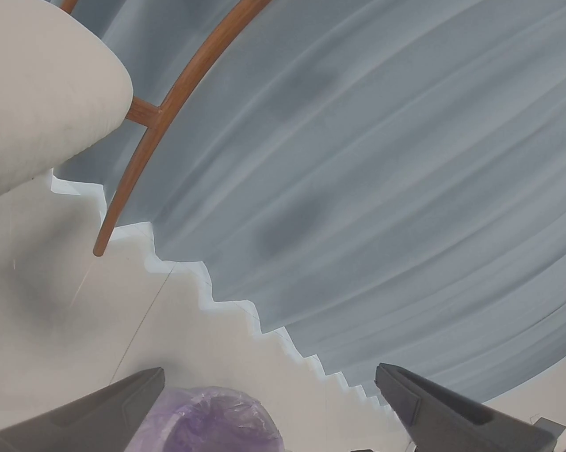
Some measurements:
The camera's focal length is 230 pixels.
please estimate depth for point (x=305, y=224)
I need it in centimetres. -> Approximately 53.0cm
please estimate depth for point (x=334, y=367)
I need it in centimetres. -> Approximately 84.0cm
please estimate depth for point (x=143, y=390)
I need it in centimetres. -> Approximately 6.3cm
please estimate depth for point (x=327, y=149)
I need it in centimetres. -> Approximately 48.6cm
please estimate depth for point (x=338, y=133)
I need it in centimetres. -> Approximately 45.1cm
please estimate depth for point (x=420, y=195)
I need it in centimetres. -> Approximately 53.9cm
